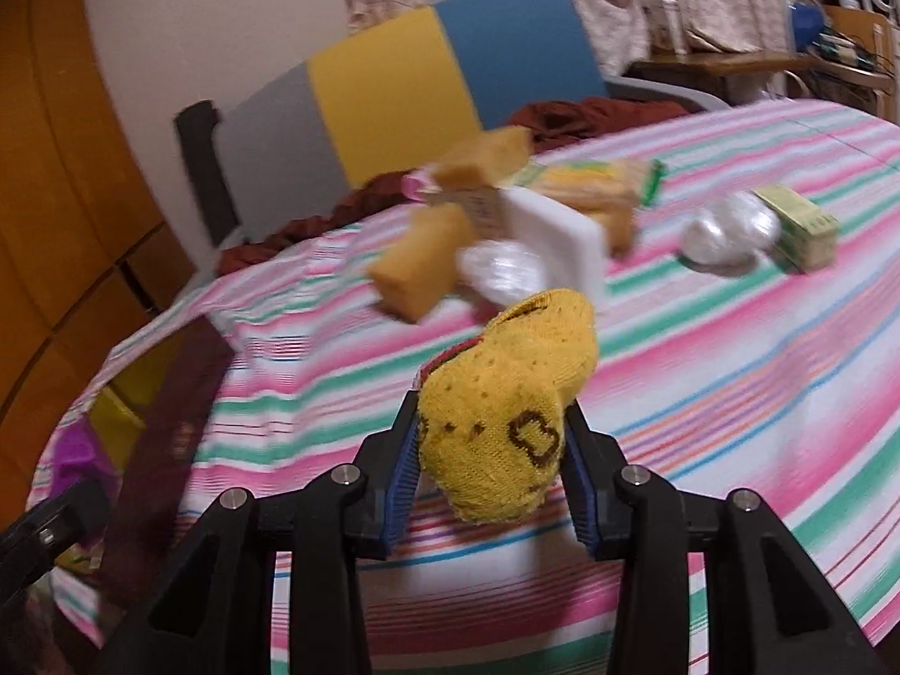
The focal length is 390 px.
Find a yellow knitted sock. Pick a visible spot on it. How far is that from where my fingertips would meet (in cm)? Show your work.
Where the fingertips would meet: at (490, 404), depth ≈ 12.9 cm
Yellow knitted sock: at (491, 405), depth ≈ 9.3 cm
Forward = object depth - fingertip depth = 9.3 - 12.9 = -3.6 cm
Right of the fingertips ≈ 0.0 cm
Down from the fingertips ≈ -1.0 cm
Distance = √(forward² + right² + down²) = √((-3.6)² + 0.0² + (-1.0)²) = 3.7 cm
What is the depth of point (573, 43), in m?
0.873
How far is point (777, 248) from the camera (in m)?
0.209
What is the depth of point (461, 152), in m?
0.305
